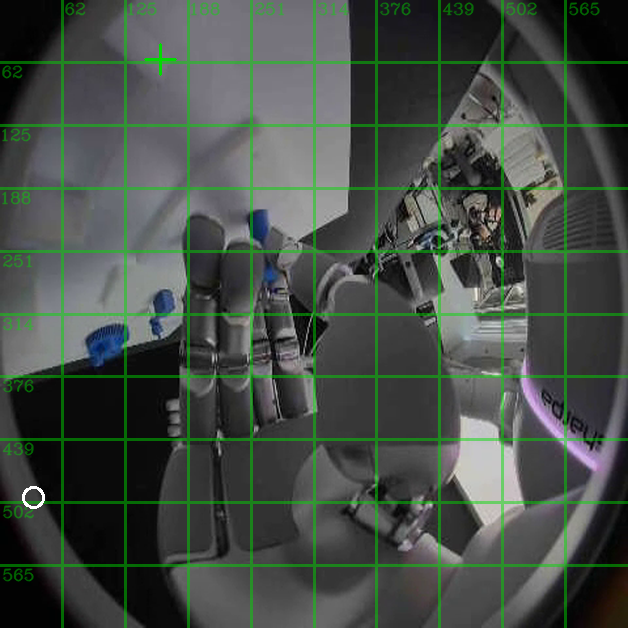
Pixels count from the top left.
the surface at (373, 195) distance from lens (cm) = 20.3
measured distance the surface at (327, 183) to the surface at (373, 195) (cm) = 9.9
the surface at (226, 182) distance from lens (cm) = 8.7
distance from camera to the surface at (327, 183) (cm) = 13.9
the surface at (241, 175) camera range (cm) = 8.9
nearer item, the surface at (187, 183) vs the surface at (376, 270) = surface at (187, 183)
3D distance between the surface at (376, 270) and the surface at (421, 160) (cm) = 108.7
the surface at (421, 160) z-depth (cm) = 15.1
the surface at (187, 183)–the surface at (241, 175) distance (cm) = 3.2
